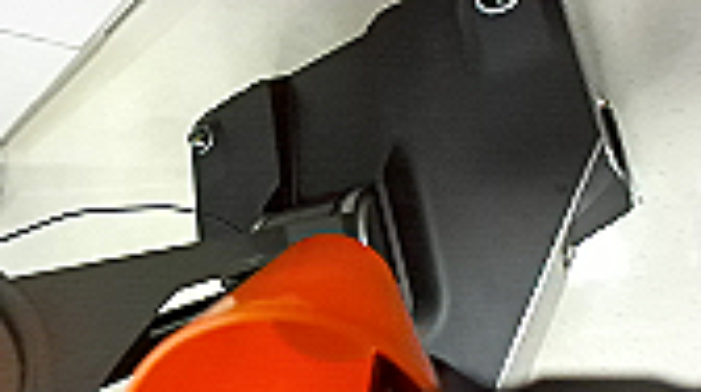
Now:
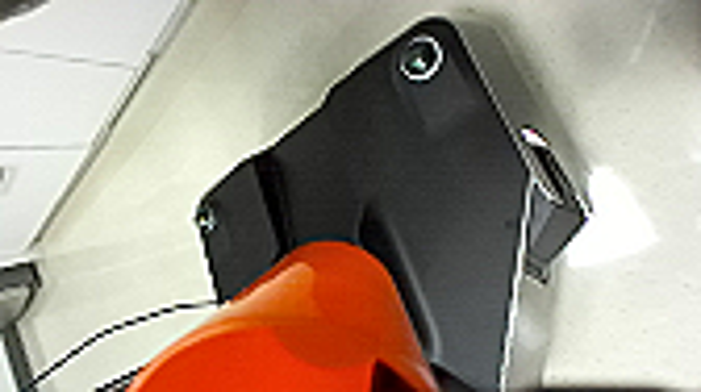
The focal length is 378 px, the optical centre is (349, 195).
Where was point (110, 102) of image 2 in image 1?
[110, 7]
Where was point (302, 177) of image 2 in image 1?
[321, 110]
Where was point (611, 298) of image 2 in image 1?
[614, 301]
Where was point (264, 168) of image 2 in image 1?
[280, 95]
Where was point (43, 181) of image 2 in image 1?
[21, 77]
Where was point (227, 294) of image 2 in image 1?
[211, 223]
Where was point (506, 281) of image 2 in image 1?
[543, 250]
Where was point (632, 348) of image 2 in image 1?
[622, 355]
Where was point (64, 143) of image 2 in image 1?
[52, 39]
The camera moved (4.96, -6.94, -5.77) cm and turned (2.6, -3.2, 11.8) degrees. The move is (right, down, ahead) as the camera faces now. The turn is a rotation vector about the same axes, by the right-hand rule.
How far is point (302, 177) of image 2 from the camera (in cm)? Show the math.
In image 1: (321, 110)
Lens distortion: small
Without the rotation = (321, 110) rotated by (-2.6, 3.2, -11.8) degrees = (327, 133)
Shift in y = 133 - 177 = -44 px
Pixels from centre = 133 - 195 = -62 px
Depth = (focal length * move down - pixels from centre * move ahead) / shift = (378 * (-6.94) - (-62) * (-5.77)) / (-44) = (-2623.32 - 357.74) / (-44) = -2981.06 / (-44) = 67.8 cm
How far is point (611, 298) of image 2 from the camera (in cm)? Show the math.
In image 1: (614, 301)
Lens distortion: small
Without the rotation = (614, 301) rotated by (-2.6, 3.2, -11.8) degrees = (669, 263)
Shift in x = 669 - 611 = 58 px
Pixels from centre = 669 - 349 = 320 px
Depth = (focal length * move right - pixels from centre * move ahead) / shift = (378 * 4.96 - 320 * (-5.77)) / 58 = (1874.88 - (-1846.4)) / 58 = 3721.28 / 58 = 64.2 cm
